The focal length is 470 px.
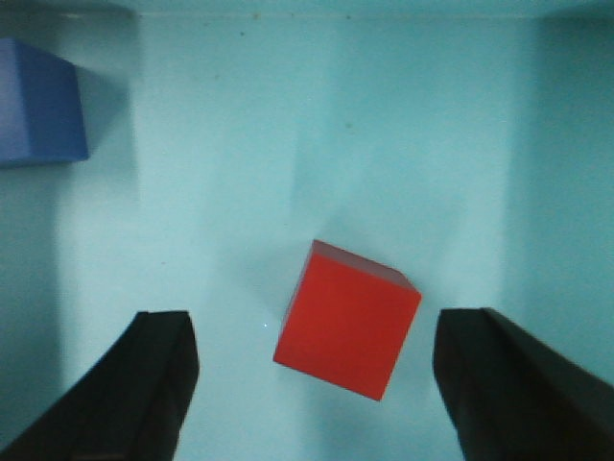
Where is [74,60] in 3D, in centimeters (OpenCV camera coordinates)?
(-8.7, -5.7, 17.8)

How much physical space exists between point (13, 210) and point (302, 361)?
127mm

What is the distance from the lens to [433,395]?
187mm

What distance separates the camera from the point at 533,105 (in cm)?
17.8

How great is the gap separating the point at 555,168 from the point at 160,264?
0.508 feet

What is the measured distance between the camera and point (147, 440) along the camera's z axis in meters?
0.081

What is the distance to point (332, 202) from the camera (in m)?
0.182

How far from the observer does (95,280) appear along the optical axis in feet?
0.613

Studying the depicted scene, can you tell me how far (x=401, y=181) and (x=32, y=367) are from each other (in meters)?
0.163

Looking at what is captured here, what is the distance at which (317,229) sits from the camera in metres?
0.183

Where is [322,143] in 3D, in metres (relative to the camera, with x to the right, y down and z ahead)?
(0.006, -0.027, 0.181)

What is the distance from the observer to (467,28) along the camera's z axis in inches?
6.94

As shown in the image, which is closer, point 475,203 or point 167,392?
point 167,392

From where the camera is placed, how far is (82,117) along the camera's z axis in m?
0.179

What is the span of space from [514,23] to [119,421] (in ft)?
0.584

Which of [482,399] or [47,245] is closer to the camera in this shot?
[482,399]

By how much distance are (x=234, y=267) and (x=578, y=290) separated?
0.132 meters

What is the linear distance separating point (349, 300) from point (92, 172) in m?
0.110

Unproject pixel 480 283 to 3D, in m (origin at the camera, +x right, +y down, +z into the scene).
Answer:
(0.067, 0.027, 0.183)

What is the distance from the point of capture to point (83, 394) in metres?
0.085

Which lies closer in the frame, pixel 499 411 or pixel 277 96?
pixel 499 411
